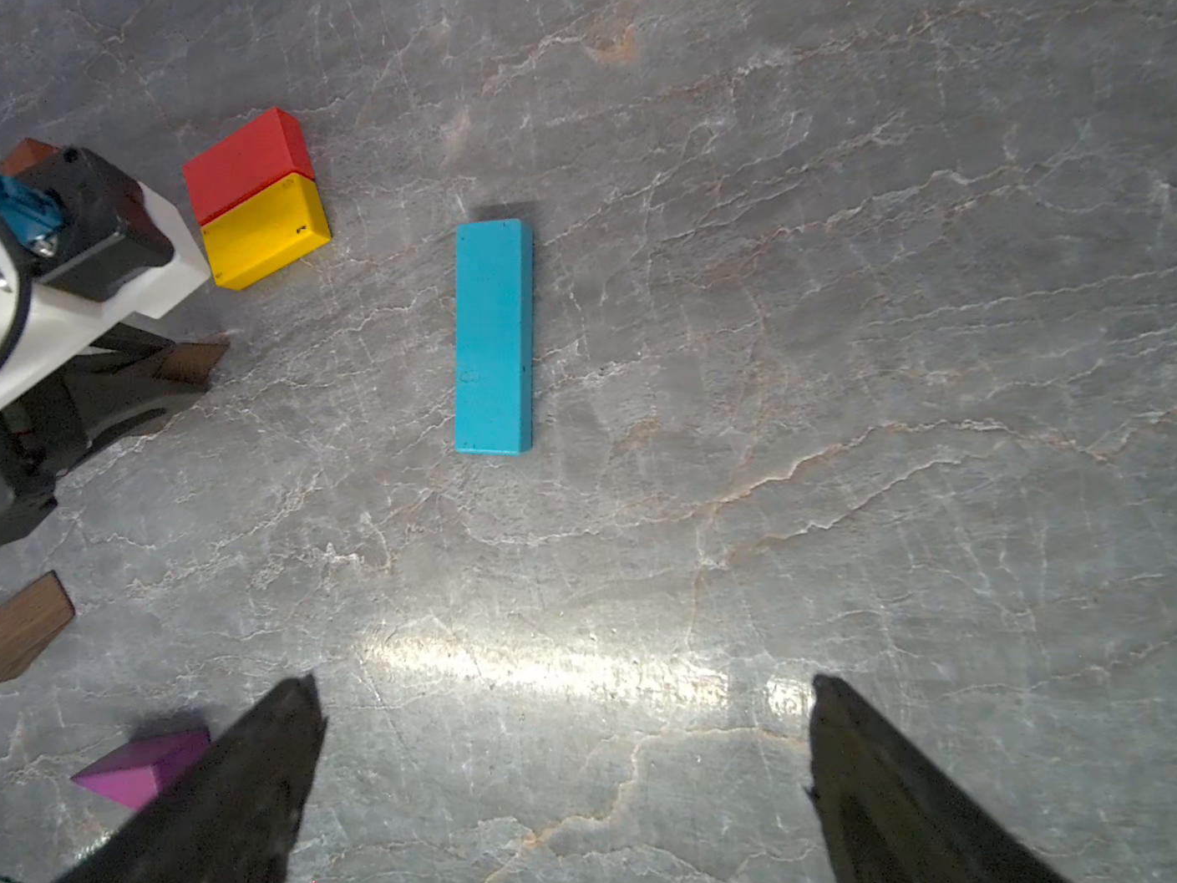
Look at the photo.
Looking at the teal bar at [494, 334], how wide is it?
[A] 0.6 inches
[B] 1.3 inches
B

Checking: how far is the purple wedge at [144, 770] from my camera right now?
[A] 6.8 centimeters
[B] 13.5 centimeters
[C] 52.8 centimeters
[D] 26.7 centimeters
D

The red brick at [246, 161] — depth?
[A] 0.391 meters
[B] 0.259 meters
B

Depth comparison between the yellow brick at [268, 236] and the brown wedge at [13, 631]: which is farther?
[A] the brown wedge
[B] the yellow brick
A

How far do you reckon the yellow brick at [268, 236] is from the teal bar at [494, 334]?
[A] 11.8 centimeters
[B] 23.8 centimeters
A

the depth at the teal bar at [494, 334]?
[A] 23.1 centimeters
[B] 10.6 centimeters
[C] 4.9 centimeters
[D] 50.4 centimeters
A

